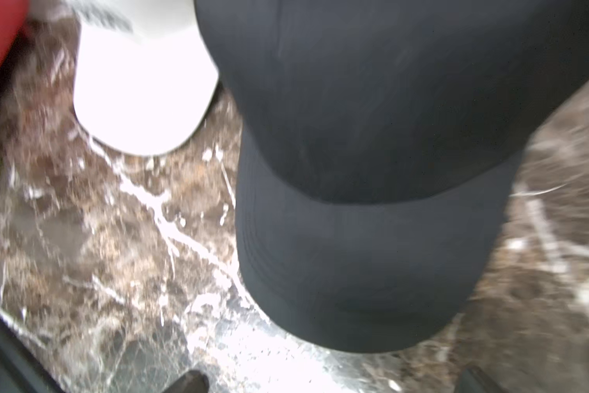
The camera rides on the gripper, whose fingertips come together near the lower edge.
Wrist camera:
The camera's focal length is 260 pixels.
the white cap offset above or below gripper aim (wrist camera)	10.1 cm up
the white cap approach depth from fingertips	21.0 cm
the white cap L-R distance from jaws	17.4 cm left
